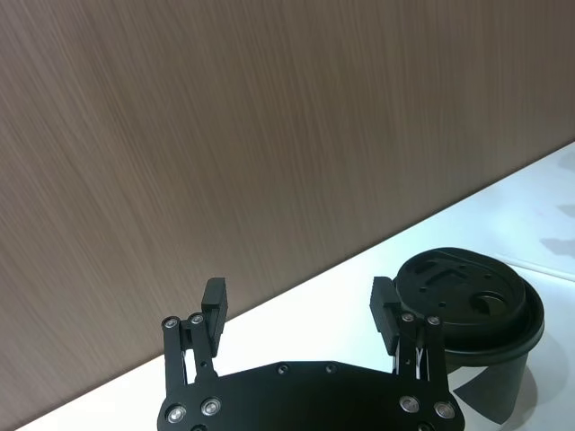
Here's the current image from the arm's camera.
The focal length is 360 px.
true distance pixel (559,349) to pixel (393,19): 36 cm
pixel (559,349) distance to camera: 28 cm
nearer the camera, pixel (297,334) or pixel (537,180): Pixel (297,334)
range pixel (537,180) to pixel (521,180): 2 cm
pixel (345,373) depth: 12 cm
